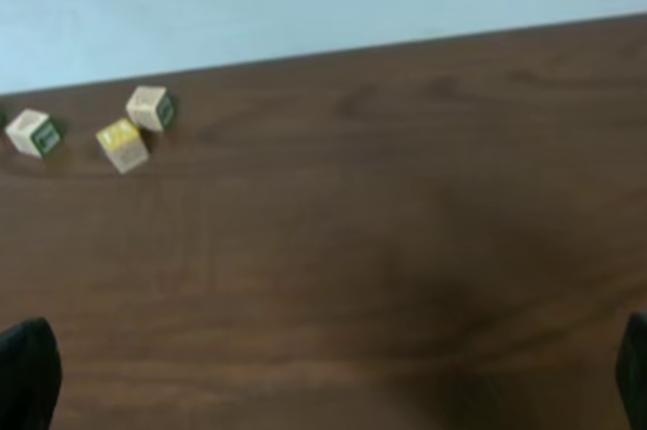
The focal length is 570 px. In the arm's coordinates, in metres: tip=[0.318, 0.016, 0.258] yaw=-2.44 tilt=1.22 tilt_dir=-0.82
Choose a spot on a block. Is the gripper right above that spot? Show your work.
Block: at (119, 140)
Where the gripper would land: below the picture
Error right in the picture ≈ -0.215 m
Error up in the picture ≈ 0.315 m
Picture right, in the arm's axes = (cos(yaw), sin(yaw)) = (cos(-2.44), sin(-2.44)) = (-0.764, -0.645)
Picture up, in the arm's axes = (-sin(yaw), cos(yaw)) = (0.645, -0.764)
Move = error right * picture right + error up * picture up = -0.215 * (-0.764, -0.645) + 0.315 * (0.645, -0.764) = (0.367, -0.102) m
Target = tip + move = (0.318, 0.016) + (0.367, -0.102) = (0.685, -0.086) m
Length of the move = sqrt(0.367^2 + (-0.102)^2) = 0.381 m
Lined up (within 0.02 m)? 0.381 >= 0.02, so no
